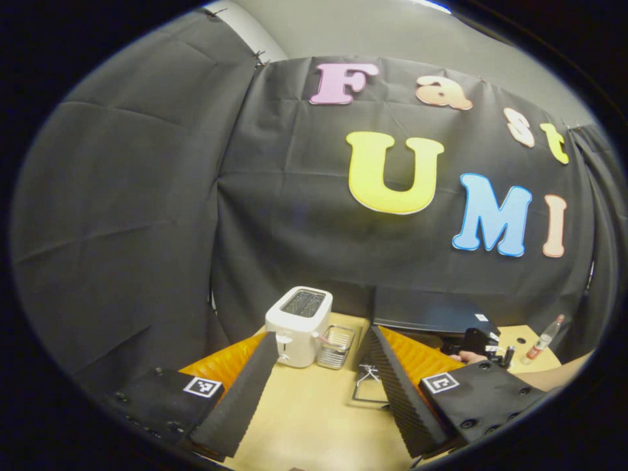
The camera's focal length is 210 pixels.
When you look at this picture and think about how far things are from the camera, which would you say is nearer, the white toaster at (299, 322) or the spot at pixel (377, 207)?
white toaster at (299, 322)
The spot at pixel (320, 329) or the spot at pixel (408, 348), farther from camera?
spot at pixel (320, 329)
which is nearer, the spot at pixel (198, 207) or the oven at (428, 313)
oven at (428, 313)
what is distance between the white toaster at (299, 322) and the spot at pixel (208, 384)
Measure in metres. A rough figure will do. Leave out the unit.
0.39
Are the camera and the spot at pixel (154, 280) separated by more than 0.8 m? Answer yes or no.
No.
Distance of the spot at pixel (373, 252) from the lens in metres? A rough figure will do. Leave out the unit.
0.70
how far is it the oven at (428, 313) to the spot at pixel (198, 207)
Measure in metres. A rough figure will do. Leave out the unit.
0.78
Let me know whether the spot at pixel (208, 384) is farther from the camera than 0.027 m. Answer yes or no.
Yes.
